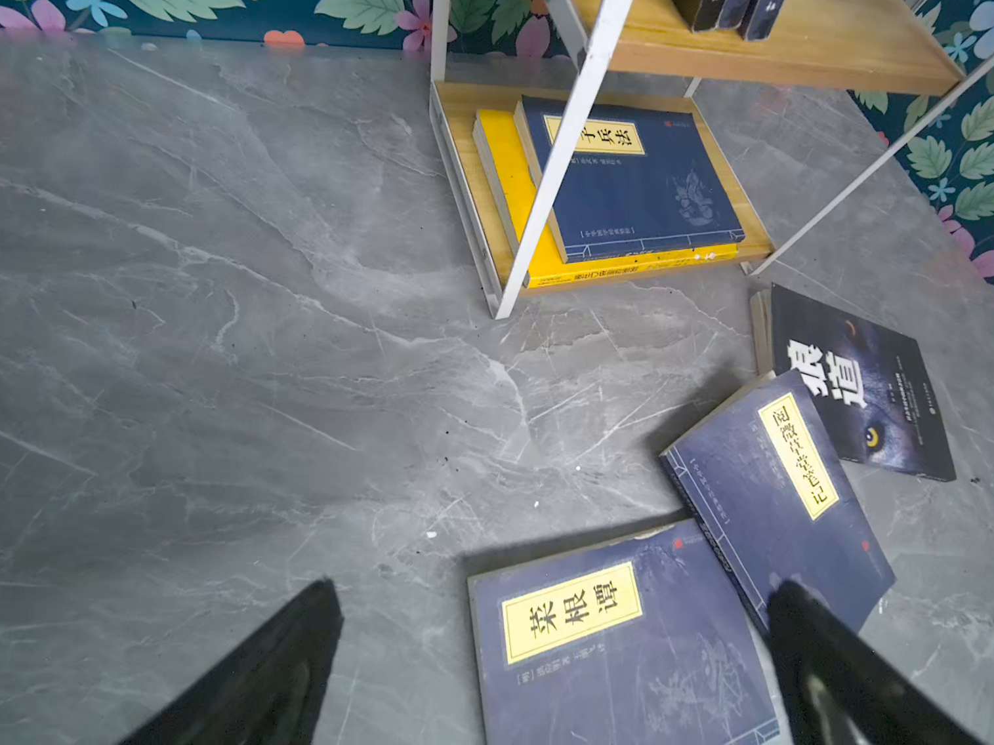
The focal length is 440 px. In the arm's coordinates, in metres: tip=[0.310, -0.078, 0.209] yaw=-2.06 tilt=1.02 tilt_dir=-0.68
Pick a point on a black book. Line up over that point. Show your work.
Black book: pixel (697, 2)
Spot straight below the gripper: (460, 615)
Error right in the image ≈ 0.048 m
Error up in the image ≈ 0.205 m
Image right, in the arm's axes = (cos(yaw), sin(yaw)) = (cos(-2.06), sin(-2.06)) = (-0.470, -0.883)
Image up, in the arm's axes = (-sin(yaw), cos(yaw)) = (0.883, -0.470)
Move = error right × image right + error up × image up = 0.048 × (-0.470, -0.883) + 0.205 × (0.883, -0.470) = (0.158, -0.139) m
Goal = tip + move = (0.310, -0.078) + (0.158, -0.139) = (0.468, -0.217) m
Length of the move = √(0.158² + (-0.139)²) = 0.210 m
Lined up to begin with (within 0.02 m)? 0.210 ≥ 0.02, so no
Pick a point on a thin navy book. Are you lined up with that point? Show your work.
Thin navy book: pixel (754, 470)
Spot straight below the gripper: (460, 615)
Error right in the image ≈ 0.211 m
Error up in the image ≈ 0.092 m
Image right, in the arm's axes = (cos(yaw), sin(yaw)) = (cos(-2.06), sin(-2.06)) = (-0.470, -0.883)
Image up, in the arm's axes = (-sin(yaw), cos(yaw)) = (0.883, -0.470)
Move = error right × image right + error up × image up = 0.211 × (-0.470, -0.883) + 0.092 × (0.883, -0.470) = (-0.018, -0.230) m
Goal = tip + move = (0.310, -0.078) + (-0.018, -0.230) = (0.292, -0.308) m
Length of the move = √((-0.018)² + (-0.230)²) = 0.231 m
Lined up (within 0.02 m)? 0.231 ≥ 0.02, so no
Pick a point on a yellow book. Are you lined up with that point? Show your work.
Yellow book: pixel (497, 136)
Spot straight below the gripper: (460, 615)
Error right in the image ≈ -0.015 m (measured in the arm's xy plane; from this camera angle, the point appears right of the landing spot)
Error up in the image ≈ 0.301 m
Image right, in the arm's axes = (cos(yaw), sin(yaw)) = (cos(-2.06), sin(-2.06)) = (-0.470, -0.883)
Image up, in the arm's axes = (-sin(yaw), cos(yaw)) = (0.883, -0.470)
Move = error right × image right + error up × image up = -0.015 × (-0.470, -0.883) + 0.301 × (0.883, -0.470) = (0.273, -0.128) m
Goal = tip + move = (0.310, -0.078) + (0.273, -0.128) = (0.583, -0.206) m
Length of the move = √(0.273² + (-0.128)²) = 0.302 m
Lined up (within 0.02 m)? 0.302 ≥ 0.02, so no
